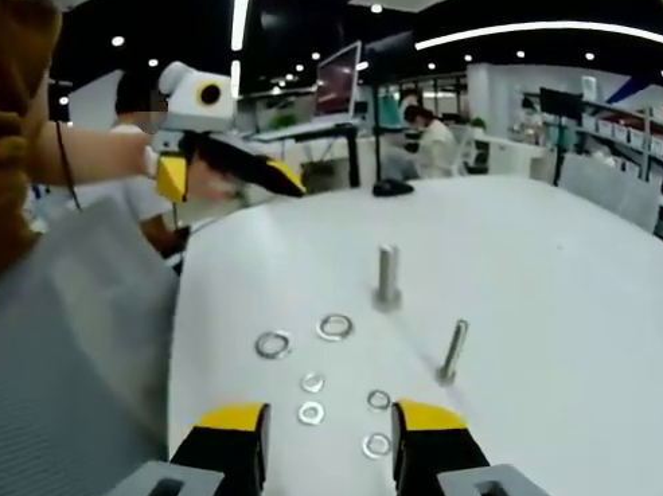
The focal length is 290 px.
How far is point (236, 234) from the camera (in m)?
0.503
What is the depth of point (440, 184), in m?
0.697
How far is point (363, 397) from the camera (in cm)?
19.8
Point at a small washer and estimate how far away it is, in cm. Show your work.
Location: (275, 343)
Opposite edges: (254, 345), (289, 345)
Span in the image = 289 - 254 = 35 px
Actual span ≈ 3.3 cm
Depth = focal length * actual span / span in the image = 290 * 3.3 / 35 = 27.3 cm
